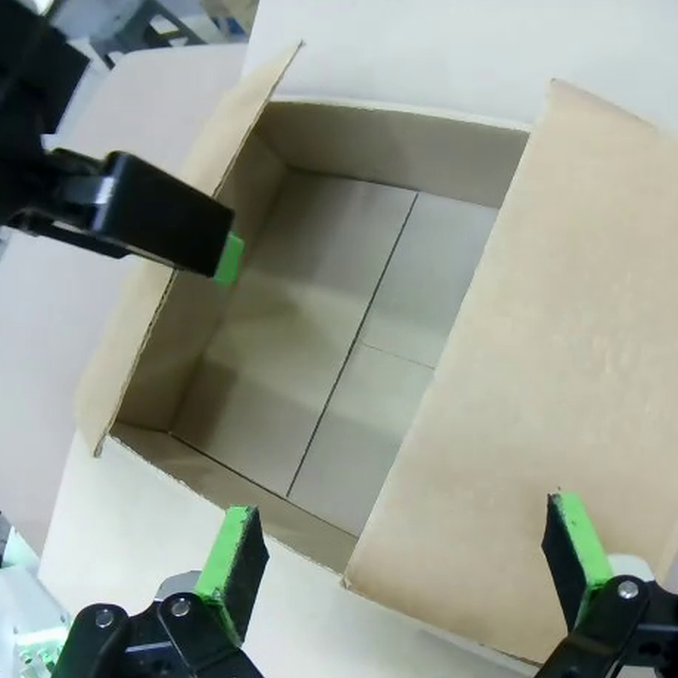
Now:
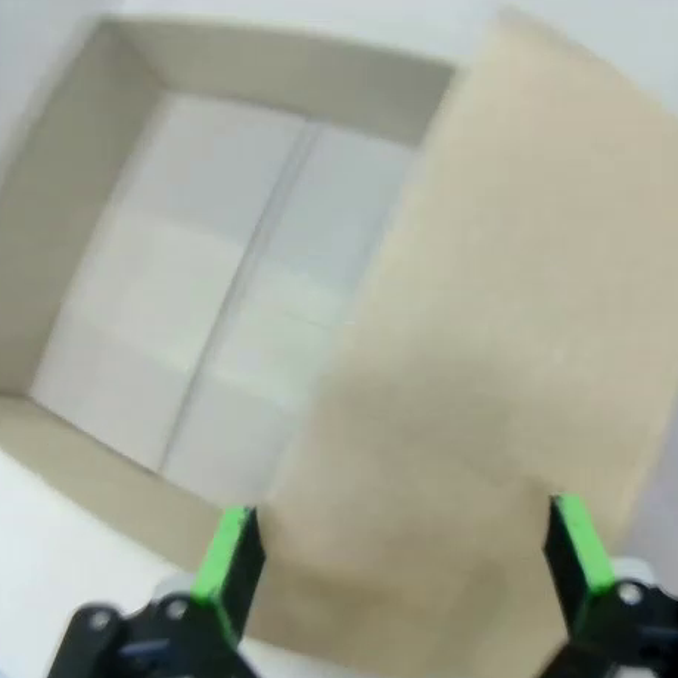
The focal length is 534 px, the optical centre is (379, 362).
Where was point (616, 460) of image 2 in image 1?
[674, 449]
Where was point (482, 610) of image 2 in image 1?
hidden
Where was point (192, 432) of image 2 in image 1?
[318, 462]
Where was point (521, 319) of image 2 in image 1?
[583, 329]
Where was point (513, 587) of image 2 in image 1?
hidden
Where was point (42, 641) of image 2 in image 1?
hidden
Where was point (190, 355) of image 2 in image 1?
[319, 396]
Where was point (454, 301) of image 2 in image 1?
[528, 317]
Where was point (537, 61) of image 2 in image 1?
[585, 125]
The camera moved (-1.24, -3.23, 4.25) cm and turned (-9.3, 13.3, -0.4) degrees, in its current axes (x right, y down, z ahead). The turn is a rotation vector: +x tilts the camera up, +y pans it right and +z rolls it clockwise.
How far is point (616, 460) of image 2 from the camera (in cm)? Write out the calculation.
Same point in image 1: (674, 449)
Lens distortion: too large to triangulate
Depth ≈ 17.5 cm
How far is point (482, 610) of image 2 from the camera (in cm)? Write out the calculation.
Same point in image 1: hidden, so can't triangulate
Depth ≈ 16.8 cm
